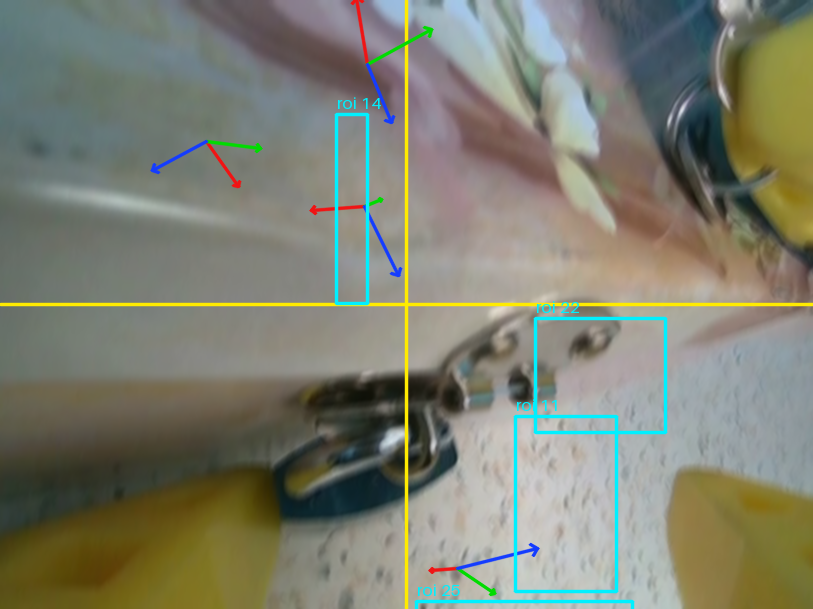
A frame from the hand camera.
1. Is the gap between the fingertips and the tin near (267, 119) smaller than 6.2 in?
Yes
